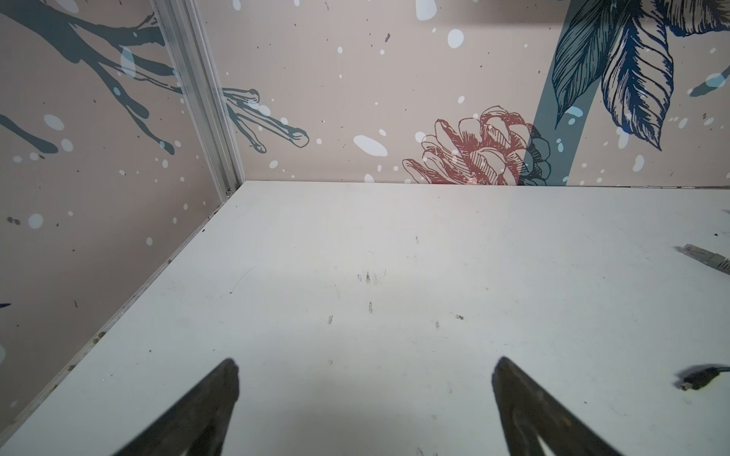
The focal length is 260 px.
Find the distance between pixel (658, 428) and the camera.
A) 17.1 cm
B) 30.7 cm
A)
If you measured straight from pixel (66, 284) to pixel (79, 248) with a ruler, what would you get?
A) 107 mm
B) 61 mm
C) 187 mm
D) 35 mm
D)
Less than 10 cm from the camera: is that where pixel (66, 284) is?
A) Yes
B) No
B)
